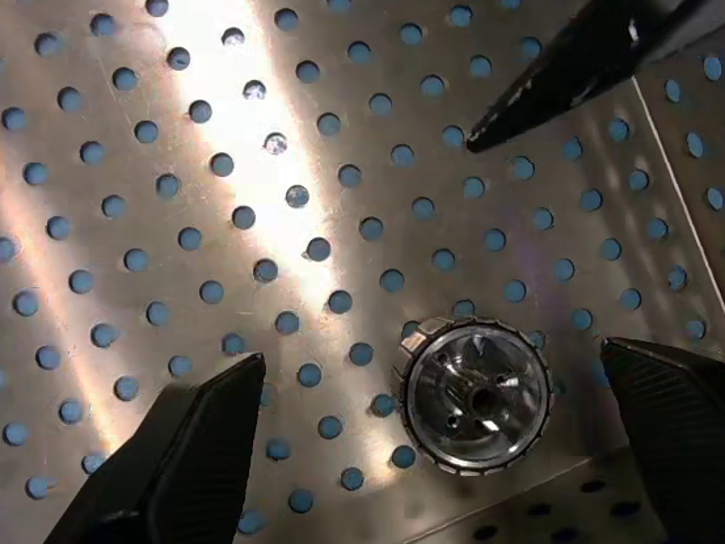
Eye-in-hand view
**Question:** From this vantage point, how far off is pixel x=408, y=328?
[A] 45.4 in [B] 11.7 in [C] 5.9 in [D] 23.0 in
**Answer:** C

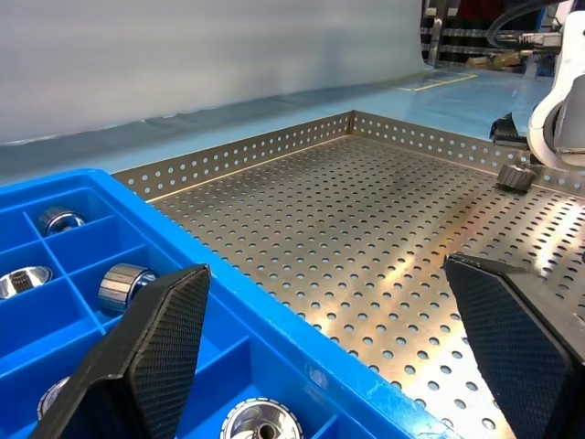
**Question:** From this vantage point, how far off is pixel x=285, y=311?
[A] 11.0 in [B] 6.5 in
**Answer:** B

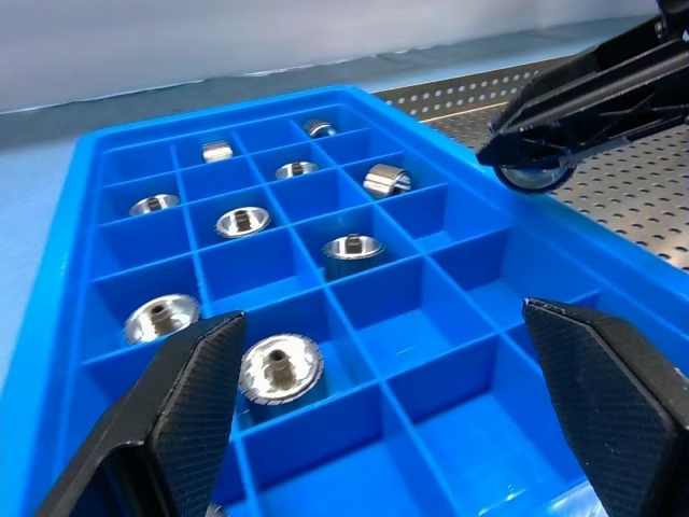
**Question:** From this vantage point, how far off is pixel x=437, y=275?
[A] 7.6 in [B] 10.7 in
**Answer:** A

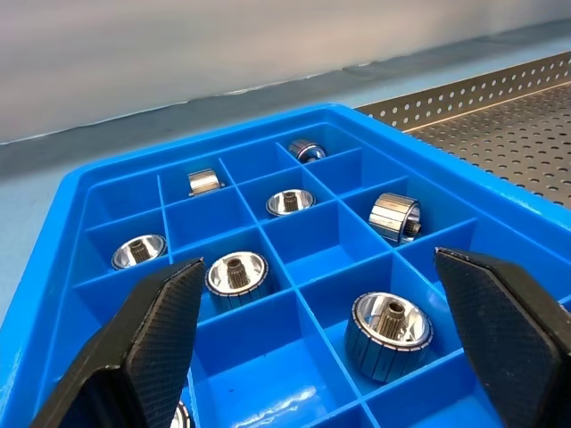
**Question:** From this vantage point, how far off is pixel x=143, y=221?
[A] 9.4 in [B] 5.8 in
**Answer:** A

